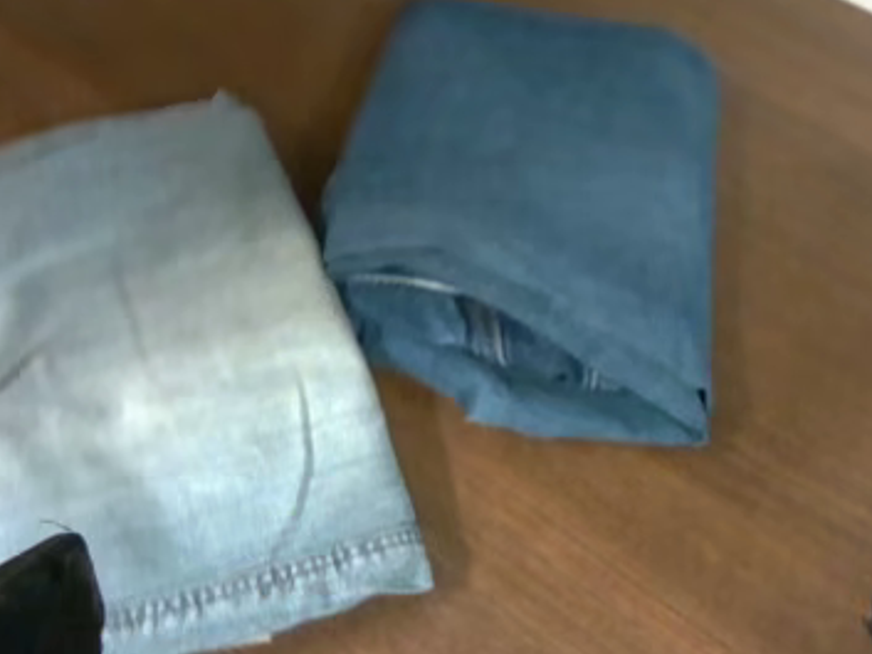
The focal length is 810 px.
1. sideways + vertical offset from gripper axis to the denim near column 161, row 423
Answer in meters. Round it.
To line the gripper up with the denim near column 161, row 423 in its own frame, it should move 0.13 meters to the left and 0.11 meters down.
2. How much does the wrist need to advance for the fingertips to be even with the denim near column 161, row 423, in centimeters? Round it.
18 centimeters ahead.
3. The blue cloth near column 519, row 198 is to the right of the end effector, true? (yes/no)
Yes
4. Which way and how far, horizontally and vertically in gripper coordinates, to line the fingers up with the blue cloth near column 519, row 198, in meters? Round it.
The gripper should go 0.01 meters to the right and 0.05 meters down.
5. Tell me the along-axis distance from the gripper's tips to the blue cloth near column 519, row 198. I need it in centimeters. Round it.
Around 28 centimeters to go.
